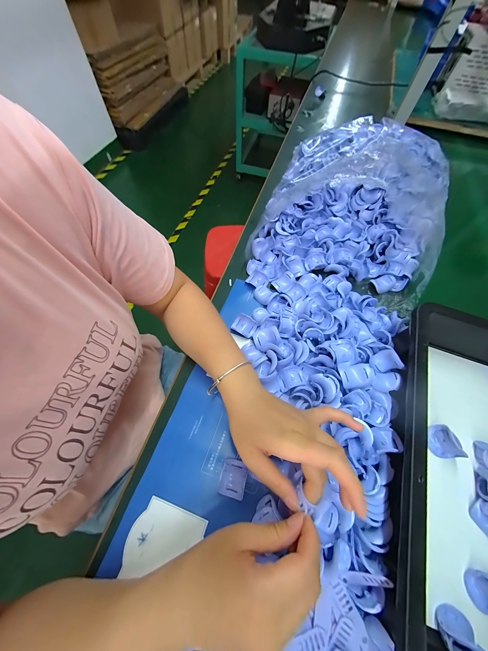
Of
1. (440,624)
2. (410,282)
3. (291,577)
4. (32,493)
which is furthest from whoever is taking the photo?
(410,282)

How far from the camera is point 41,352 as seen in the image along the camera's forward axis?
17.3 centimetres

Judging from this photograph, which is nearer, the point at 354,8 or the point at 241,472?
the point at 241,472

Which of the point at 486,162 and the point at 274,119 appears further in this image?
the point at 274,119

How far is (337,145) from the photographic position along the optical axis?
0.443m

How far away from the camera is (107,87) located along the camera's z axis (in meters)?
1.614

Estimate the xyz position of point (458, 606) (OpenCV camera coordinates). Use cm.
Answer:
(21.3, 27.7, 21.8)

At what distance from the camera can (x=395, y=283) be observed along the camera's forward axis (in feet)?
1.308

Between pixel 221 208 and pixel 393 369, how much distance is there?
1744 millimetres

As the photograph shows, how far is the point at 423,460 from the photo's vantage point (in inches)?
8.55

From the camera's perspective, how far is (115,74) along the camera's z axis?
1.599 m

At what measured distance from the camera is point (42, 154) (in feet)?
0.518

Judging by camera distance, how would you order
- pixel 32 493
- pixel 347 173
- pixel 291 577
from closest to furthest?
pixel 291 577, pixel 32 493, pixel 347 173

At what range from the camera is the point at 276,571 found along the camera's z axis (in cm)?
15.1

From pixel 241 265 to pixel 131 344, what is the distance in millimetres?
252

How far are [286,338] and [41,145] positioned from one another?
0.326 m

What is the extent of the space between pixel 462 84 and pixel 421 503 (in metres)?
1.182

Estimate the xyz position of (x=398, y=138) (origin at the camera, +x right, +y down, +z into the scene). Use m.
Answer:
(0.302, -0.365, 0.431)

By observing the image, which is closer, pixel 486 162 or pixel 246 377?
pixel 246 377

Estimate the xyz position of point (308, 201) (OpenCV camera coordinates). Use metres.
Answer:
(0.134, -0.256, 0.455)

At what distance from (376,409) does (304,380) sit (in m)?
0.092

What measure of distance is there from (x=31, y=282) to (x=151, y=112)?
2.736 m

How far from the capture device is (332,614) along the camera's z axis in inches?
8.47
